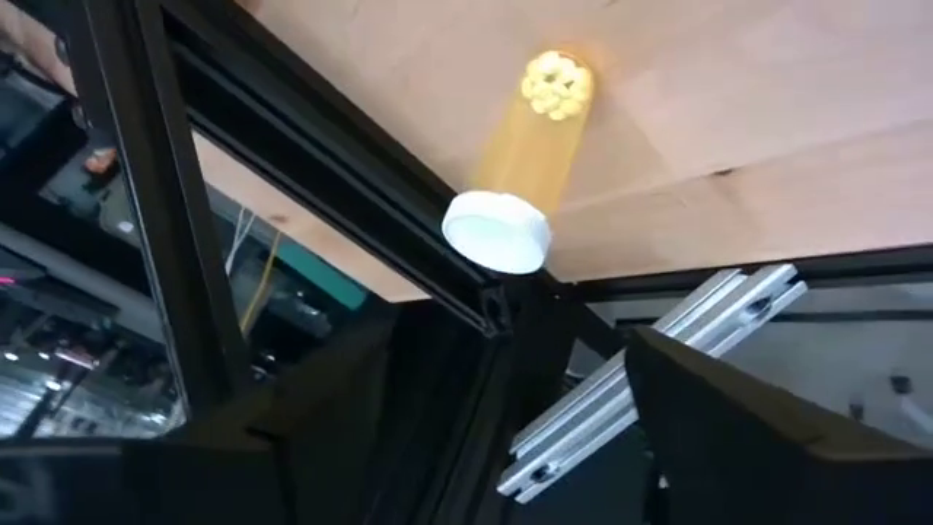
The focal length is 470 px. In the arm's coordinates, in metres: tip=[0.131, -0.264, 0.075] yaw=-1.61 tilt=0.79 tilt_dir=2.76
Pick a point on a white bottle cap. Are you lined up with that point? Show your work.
White bottle cap: at (493, 226)
Spot straight below the gripper: (555, 211)
Error right in the picture ≈ -0.014 m
Error up in the picture ≈ 0.005 m, after correcting for the viewing angle (in raw pixels, the point is below the landing spot)
Picture right, in the arm's axes = (cos(yaw), sin(yaw)) = (cos(-1.61), sin(-1.61)) = (-0.039, -0.999)
Picture up, in the arm's axes = (-sin(yaw), cos(yaw)) = (0.999, -0.039)
Move = error right · picture right + error up · picture up = -0.014 · (-0.039, -0.999) + 0.005 · (0.999, -0.039) = (0.006, 0.014) m
New position = tip + move = (0.131, -0.264) + (0.006, 0.014) = (0.137, -0.250) m
Length of the move = √(0.006² + 0.014²) = 0.015 m
Lined up (within 0.02 m)? 0.015 < 0.02, so yes
